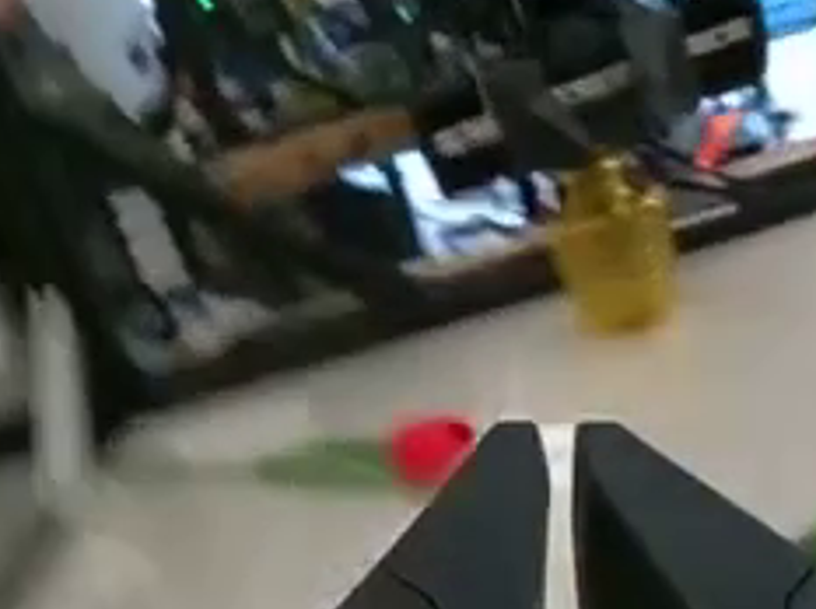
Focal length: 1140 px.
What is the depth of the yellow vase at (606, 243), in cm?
64.0
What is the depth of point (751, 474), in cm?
45.7
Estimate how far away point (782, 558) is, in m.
0.076
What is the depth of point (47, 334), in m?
0.726
